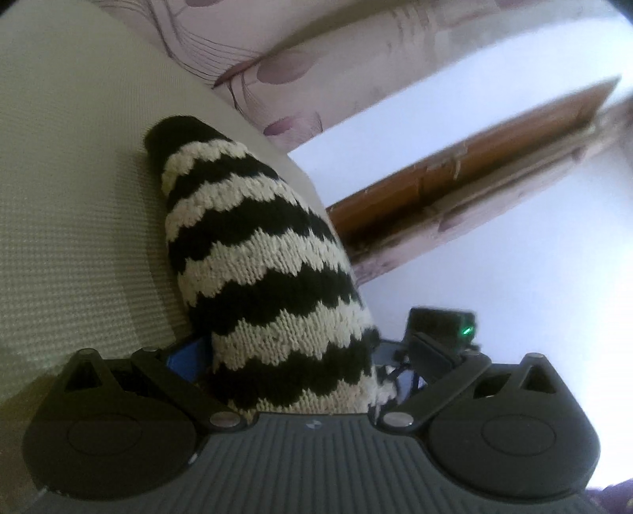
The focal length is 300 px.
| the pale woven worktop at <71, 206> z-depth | 10.7 centimetres |
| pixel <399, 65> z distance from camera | 39.2 centimetres |
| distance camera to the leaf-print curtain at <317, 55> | 32.2 centimetres |
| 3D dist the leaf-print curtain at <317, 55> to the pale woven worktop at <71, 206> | 35.0 centimetres |
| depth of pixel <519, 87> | 56.4 centimetres |
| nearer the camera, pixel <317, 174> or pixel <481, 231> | Pixel <317, 174> |
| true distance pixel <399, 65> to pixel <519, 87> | 50.3 centimetres |
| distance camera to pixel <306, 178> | 67.8 centimetres |
